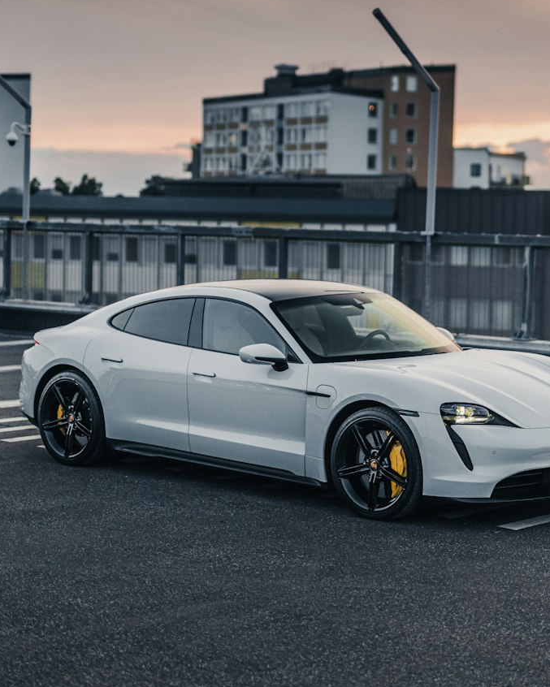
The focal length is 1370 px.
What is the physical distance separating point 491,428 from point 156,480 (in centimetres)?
265

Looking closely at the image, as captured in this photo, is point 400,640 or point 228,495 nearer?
point 400,640

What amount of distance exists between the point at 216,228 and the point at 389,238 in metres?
3.08

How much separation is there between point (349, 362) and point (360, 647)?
3.10 m

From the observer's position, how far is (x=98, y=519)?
26.6 feet

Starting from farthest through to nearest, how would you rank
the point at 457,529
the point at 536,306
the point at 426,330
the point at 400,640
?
the point at 536,306
the point at 426,330
the point at 457,529
the point at 400,640

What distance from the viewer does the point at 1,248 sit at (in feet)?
73.6

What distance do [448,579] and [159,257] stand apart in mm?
13462

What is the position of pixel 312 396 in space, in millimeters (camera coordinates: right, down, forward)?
(227, 323, 8347)

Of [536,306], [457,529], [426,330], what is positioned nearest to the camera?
[457,529]

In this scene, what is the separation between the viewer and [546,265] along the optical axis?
15.3 m

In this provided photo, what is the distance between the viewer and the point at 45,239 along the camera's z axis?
2181cm

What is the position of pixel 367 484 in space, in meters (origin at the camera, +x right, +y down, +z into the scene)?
(0.55, 0.83, 8.12)

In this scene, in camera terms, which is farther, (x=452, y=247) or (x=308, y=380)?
(x=452, y=247)

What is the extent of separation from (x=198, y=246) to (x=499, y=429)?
39.1ft

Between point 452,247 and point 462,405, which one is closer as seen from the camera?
point 462,405

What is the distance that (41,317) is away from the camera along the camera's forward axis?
826 inches

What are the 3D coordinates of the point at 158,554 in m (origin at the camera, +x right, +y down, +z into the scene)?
(-0.61, 1.10, 7.26)

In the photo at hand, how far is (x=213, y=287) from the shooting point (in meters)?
9.47

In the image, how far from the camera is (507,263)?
15590 millimetres

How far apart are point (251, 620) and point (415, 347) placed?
337 cm

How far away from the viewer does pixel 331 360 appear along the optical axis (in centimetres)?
855

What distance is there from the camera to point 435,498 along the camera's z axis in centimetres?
780
